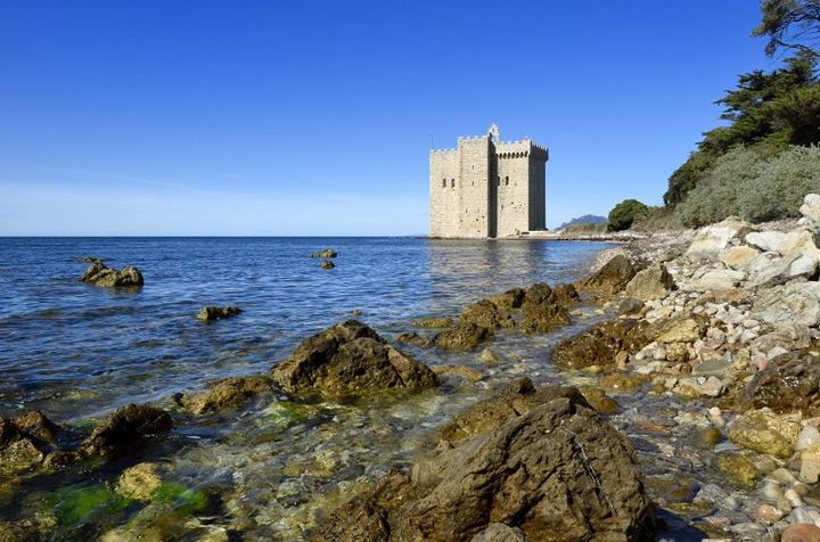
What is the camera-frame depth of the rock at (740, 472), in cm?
405.1
